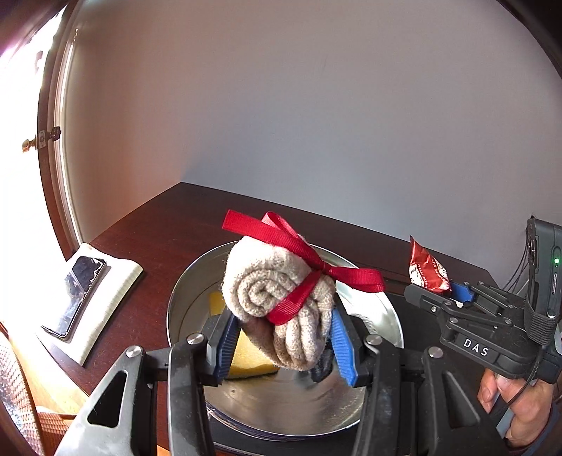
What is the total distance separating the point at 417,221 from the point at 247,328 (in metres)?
0.616

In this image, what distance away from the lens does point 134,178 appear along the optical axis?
0.608 meters

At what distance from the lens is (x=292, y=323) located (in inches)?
3.91

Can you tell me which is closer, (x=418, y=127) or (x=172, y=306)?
(x=172, y=306)

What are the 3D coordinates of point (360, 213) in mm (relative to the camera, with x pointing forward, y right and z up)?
(565, 215, 79)

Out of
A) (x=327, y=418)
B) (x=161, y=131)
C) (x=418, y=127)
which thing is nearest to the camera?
(x=327, y=418)

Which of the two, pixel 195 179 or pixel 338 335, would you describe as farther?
pixel 195 179

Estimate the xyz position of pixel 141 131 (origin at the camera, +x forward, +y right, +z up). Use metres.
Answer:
(0.512, -0.457, 0.359)

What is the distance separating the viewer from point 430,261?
0.538 feet

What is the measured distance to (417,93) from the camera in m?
0.361

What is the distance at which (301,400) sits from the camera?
18.3 cm

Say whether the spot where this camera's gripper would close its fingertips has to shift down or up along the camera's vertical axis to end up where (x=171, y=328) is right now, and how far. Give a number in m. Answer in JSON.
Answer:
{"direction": "down", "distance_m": 0.049}

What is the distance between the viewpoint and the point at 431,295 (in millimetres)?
146

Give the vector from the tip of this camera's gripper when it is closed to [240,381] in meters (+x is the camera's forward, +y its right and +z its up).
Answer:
(0.062, -0.046, -0.115)

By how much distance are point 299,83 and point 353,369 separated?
55.0 cm

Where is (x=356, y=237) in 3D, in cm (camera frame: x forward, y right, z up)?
(52.9, 19.0, 1.2)

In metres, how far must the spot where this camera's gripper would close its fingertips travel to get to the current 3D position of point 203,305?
0.176

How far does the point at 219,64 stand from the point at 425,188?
2.130 feet

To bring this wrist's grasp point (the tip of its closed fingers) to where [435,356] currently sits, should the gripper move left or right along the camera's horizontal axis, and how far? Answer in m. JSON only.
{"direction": "right", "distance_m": 0.059}

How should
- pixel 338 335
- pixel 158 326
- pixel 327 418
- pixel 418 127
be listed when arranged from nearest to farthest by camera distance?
1. pixel 338 335
2. pixel 327 418
3. pixel 158 326
4. pixel 418 127

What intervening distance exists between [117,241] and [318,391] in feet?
1.361

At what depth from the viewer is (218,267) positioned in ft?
0.936

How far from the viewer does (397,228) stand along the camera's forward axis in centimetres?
56.6

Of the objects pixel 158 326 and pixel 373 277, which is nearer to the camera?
pixel 373 277

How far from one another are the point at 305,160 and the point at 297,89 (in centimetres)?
18.7

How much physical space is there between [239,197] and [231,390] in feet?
1.607

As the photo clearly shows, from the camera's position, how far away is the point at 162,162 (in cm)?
56.6
